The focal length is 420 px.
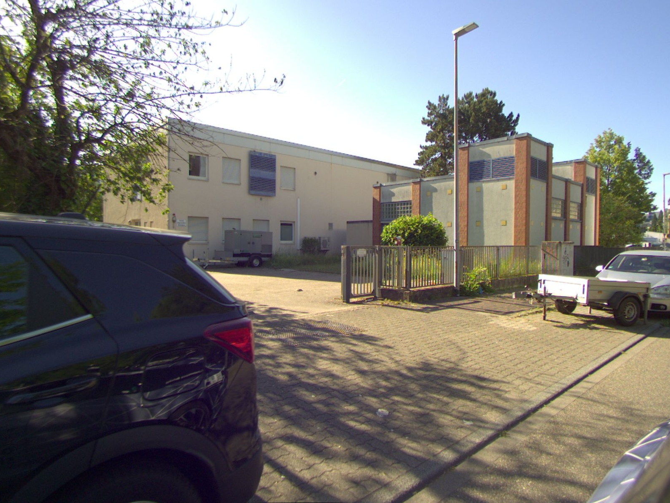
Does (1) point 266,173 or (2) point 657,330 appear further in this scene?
(1) point 266,173

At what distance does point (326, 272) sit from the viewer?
1878cm

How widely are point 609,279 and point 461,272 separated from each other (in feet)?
12.6

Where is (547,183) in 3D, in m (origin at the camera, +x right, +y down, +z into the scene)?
(10.16, -3.14, 20.77)

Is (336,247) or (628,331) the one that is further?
(336,247)

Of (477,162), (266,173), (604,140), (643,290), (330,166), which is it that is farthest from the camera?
(604,140)

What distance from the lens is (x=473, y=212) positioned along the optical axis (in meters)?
20.9

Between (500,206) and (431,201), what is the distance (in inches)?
142

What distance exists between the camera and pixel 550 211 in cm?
2100

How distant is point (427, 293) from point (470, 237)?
11264mm

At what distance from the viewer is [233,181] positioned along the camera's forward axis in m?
25.6

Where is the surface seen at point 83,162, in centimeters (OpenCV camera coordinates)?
(-513, -175, 813)

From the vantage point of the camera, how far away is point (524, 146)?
19.1 m

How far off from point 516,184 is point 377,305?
13.2 m

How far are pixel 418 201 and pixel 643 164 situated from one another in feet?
119

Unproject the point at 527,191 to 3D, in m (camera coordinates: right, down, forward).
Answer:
(8.48, -2.55, 19.04)

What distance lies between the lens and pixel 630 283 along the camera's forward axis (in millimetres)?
8770

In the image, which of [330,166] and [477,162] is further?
[330,166]

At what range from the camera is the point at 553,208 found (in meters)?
21.1

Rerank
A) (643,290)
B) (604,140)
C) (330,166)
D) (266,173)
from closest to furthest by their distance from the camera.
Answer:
1. (643,290)
2. (266,173)
3. (330,166)
4. (604,140)

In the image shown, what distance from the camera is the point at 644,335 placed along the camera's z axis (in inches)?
299

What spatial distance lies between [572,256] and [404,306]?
413 inches

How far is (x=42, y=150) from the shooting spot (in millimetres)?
8315
